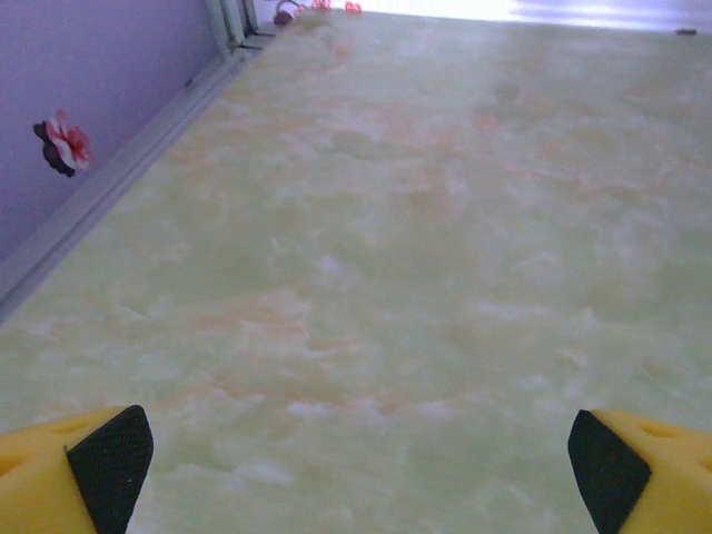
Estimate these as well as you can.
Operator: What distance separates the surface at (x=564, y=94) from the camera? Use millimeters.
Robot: about 302 mm
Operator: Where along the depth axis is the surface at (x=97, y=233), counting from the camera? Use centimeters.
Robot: about 22.9 cm
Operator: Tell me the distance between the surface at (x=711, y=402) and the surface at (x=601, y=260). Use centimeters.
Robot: about 7.1 cm
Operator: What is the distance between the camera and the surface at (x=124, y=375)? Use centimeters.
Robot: about 17.4 cm
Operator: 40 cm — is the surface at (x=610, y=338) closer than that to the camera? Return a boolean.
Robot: true
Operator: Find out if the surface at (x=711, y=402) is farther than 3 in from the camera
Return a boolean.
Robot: true
